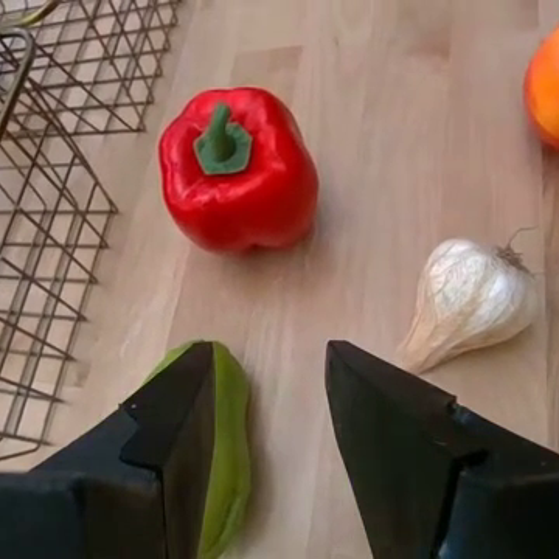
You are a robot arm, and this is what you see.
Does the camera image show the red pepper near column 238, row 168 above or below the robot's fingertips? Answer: In the camera image, the red pepper near column 238, row 168 is above the robot's fingertips.
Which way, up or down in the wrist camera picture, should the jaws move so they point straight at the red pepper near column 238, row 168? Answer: Move the hand up.
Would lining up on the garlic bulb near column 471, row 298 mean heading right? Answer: yes
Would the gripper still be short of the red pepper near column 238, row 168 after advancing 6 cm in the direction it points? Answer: yes
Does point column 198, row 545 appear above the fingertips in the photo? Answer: No.
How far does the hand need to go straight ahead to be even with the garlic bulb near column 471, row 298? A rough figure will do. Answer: Estimated 9 cm.
